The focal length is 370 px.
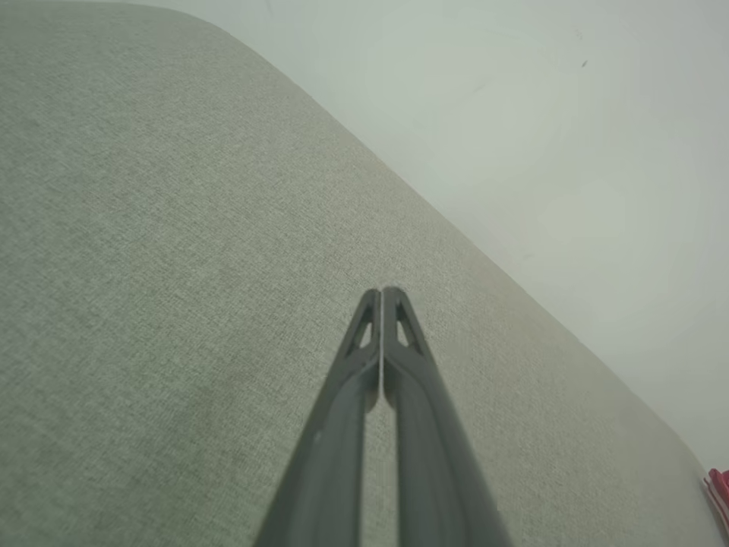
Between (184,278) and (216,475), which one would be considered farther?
(184,278)

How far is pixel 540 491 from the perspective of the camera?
0.769 ft

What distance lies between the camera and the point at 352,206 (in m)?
0.31

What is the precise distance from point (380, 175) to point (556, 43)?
32.6 centimetres

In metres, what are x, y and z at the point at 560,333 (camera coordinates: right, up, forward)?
(0.242, -0.074, 0.440)

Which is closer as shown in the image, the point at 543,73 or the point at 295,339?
the point at 295,339

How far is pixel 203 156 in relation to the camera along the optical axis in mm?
238

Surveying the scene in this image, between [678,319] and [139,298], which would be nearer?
[139,298]

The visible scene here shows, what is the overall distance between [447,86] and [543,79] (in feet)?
0.43

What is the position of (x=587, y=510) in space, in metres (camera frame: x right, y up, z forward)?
(0.166, -0.176, 0.253)

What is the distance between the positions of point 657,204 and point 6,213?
737 mm

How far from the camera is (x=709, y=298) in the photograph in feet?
1.99

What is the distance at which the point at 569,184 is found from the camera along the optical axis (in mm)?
569

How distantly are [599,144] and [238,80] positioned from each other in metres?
0.50

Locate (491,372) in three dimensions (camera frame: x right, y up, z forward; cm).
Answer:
(9.9, -7.7, 27.9)

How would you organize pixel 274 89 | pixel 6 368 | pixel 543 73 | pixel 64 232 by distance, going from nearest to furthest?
pixel 6 368 < pixel 64 232 < pixel 274 89 < pixel 543 73

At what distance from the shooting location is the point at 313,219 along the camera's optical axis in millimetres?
261

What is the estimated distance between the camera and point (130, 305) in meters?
0.16

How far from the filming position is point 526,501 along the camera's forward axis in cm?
22.3

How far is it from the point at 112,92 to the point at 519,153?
523mm

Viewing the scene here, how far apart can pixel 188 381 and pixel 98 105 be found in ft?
0.58

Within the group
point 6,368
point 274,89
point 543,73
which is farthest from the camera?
point 543,73

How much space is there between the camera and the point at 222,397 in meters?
0.16
